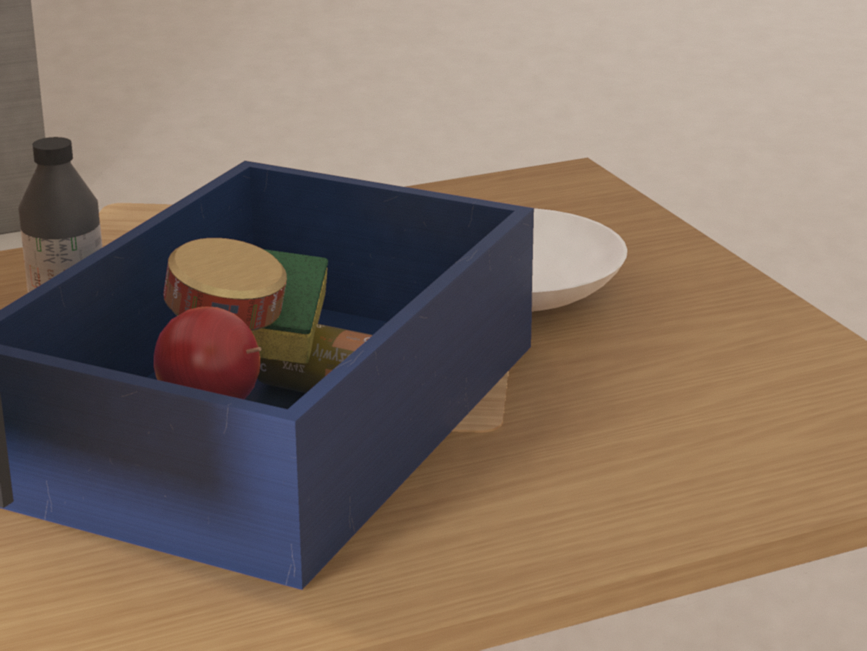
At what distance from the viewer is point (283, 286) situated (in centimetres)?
123.5

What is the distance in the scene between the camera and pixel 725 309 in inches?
57.70

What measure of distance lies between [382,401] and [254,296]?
13.2 centimetres

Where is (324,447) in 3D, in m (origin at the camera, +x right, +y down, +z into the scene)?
(-0.068, 0.076, 1.079)

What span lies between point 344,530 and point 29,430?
216 millimetres

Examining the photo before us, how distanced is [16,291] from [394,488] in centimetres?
47.9

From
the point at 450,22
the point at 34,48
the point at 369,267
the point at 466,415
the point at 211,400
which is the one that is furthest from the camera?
the point at 450,22

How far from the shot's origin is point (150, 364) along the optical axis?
1.347 metres

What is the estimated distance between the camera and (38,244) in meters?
1.348

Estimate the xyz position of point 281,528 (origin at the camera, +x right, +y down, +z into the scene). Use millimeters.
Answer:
(-94, 126, 1074)

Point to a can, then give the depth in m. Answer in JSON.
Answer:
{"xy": [226, 280], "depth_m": 1.216}

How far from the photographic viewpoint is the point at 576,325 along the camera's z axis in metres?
1.438

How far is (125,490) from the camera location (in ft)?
3.671

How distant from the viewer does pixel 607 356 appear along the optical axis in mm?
1385

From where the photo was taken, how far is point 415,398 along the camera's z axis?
3.932 feet

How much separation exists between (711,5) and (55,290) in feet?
13.916

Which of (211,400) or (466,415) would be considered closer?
(211,400)

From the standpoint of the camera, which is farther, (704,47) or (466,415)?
(704,47)
